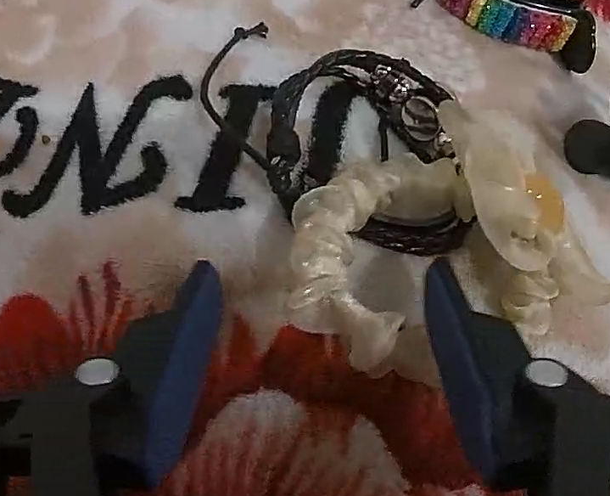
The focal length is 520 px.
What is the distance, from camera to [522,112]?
179 mm

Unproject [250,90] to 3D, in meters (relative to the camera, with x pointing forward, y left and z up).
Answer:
(0.164, 0.018, 0.051)

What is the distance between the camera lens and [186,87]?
16.2 centimetres

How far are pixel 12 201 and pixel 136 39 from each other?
0.246 feet

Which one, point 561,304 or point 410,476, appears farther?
point 561,304

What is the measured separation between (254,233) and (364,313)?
1.63 inches

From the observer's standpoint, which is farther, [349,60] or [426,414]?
[349,60]

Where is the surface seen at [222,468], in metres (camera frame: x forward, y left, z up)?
(0.108, 0.018, -0.049)

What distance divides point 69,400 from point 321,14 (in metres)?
0.168

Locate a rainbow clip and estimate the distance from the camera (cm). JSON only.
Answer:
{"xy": [516, 16], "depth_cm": 18.9}

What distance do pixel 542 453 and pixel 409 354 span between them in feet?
0.189

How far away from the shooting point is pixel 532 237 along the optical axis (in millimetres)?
117

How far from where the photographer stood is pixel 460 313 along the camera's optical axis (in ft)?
0.322

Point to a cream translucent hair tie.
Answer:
(333, 275)

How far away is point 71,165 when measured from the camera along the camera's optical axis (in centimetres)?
14.4

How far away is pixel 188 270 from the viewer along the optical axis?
0.132 meters

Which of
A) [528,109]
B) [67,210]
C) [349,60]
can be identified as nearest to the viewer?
[67,210]

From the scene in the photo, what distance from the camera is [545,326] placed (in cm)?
13.1

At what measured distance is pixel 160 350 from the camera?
89 millimetres
